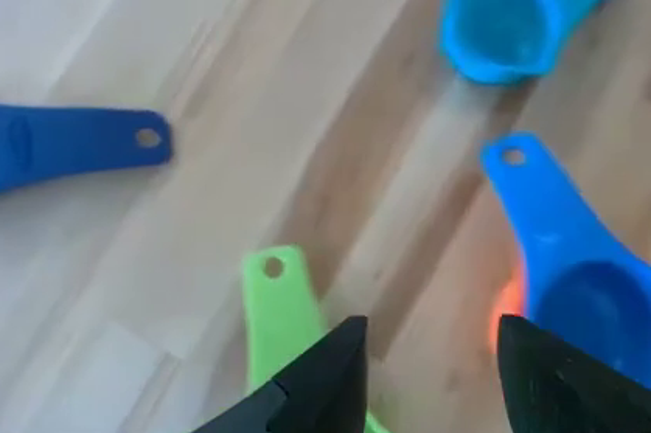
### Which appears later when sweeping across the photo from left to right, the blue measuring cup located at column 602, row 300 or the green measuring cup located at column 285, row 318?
The blue measuring cup

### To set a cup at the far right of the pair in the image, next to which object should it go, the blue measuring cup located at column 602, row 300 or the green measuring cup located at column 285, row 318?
The blue measuring cup

